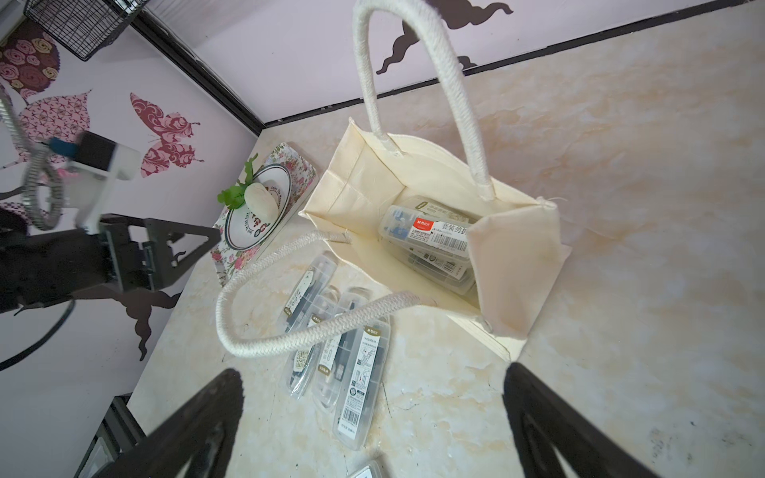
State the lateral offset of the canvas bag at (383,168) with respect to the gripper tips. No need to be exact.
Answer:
11 millimeters to the right
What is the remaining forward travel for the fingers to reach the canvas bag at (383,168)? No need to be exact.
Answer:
about 270 millimeters
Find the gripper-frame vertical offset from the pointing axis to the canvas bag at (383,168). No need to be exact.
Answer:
3 millimeters up
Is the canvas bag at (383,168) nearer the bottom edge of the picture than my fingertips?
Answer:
no
